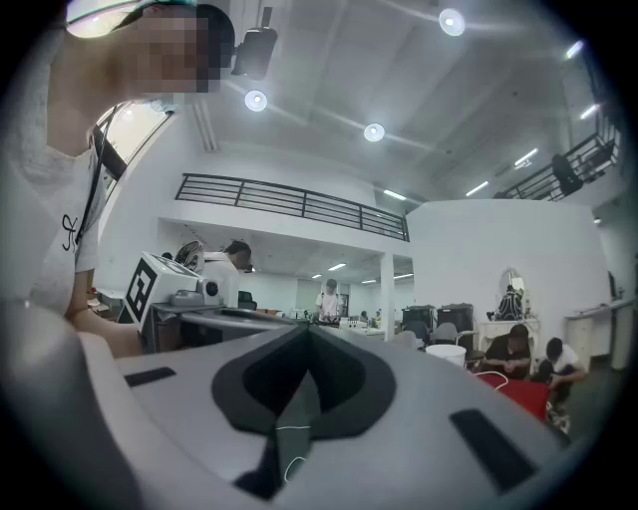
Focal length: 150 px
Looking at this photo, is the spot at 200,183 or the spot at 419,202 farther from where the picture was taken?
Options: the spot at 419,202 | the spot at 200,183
the spot at 419,202
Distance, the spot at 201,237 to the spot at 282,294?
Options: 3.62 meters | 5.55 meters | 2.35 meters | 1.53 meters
3.62 meters
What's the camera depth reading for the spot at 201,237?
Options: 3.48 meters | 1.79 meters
3.48 meters
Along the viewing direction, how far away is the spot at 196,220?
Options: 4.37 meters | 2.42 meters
2.42 meters
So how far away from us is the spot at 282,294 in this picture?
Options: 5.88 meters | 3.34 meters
5.88 meters
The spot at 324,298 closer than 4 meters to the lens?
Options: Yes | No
Yes
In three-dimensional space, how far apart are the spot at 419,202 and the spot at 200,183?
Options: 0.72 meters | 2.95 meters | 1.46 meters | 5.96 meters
5.96 meters
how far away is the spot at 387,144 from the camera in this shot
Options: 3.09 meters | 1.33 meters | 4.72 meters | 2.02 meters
3.09 meters
